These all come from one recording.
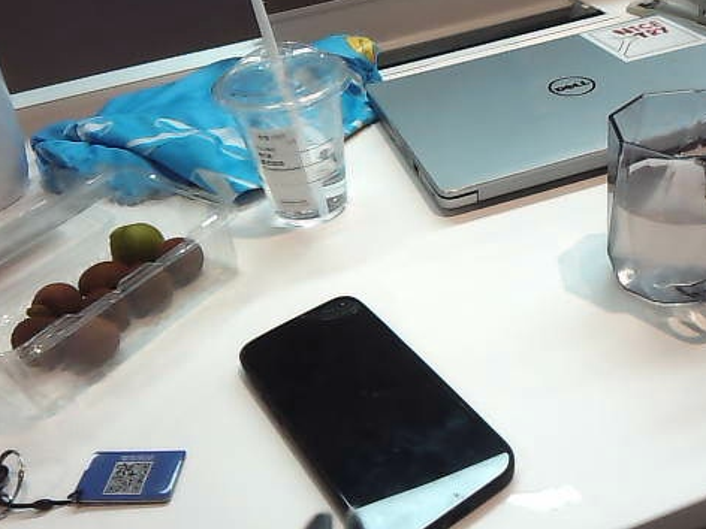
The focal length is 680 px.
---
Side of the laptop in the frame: right.
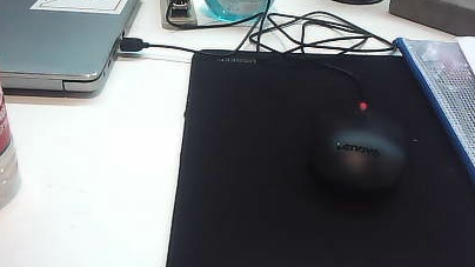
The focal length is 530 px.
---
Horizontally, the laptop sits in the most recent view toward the left.
